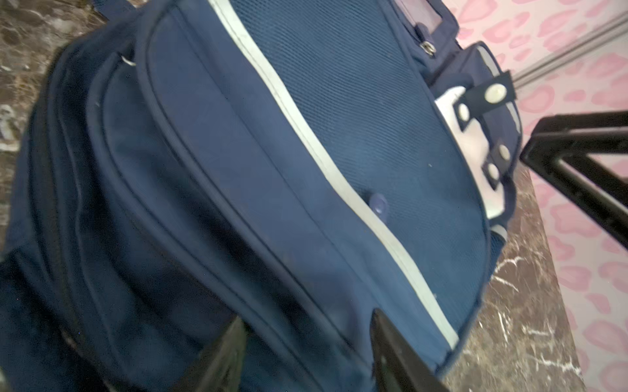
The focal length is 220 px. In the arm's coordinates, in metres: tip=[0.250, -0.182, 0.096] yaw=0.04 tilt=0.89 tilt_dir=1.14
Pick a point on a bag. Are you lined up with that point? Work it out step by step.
Bag: pixel (267, 159)
Going straight down, the gripper lands at: (304, 322)
Offset right in the image ≈ -0.023 m
Offset up in the image ≈ 0.063 m
Image right, in the arm's axes = (cos(yaw), sin(yaw)) = (cos(0.04), sin(0.04)) = (0.999, 0.040)
Image up, in the arm's axes = (-sin(yaw), cos(yaw)) = (-0.040, 0.999)
Move = offset right · image right + offset up · image up = -0.023 · (0.999, 0.040) + 0.063 · (-0.040, 0.999) = (-0.025, 0.062) m
New position = tip + move = (0.250, -0.182) + (-0.025, 0.062) = (0.225, -0.120) m
Distance to move = √((-0.025)² + 0.062²) = 0.067 m
Lined up (within 0.02 m)? 0.067 ≥ 0.02, so no
